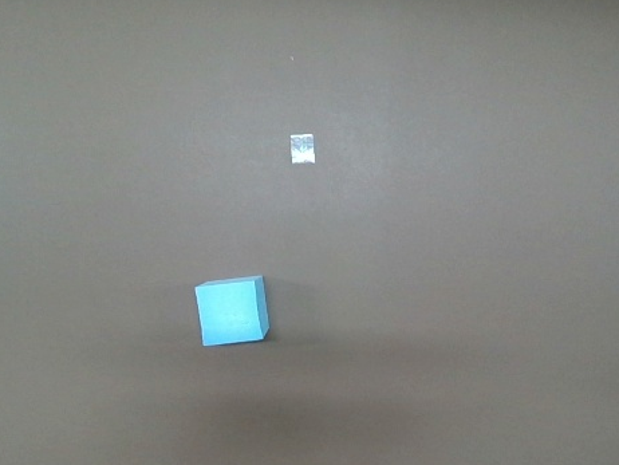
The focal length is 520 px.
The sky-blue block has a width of 6.7 centimeters.
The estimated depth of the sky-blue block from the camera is 51.4 centimeters.
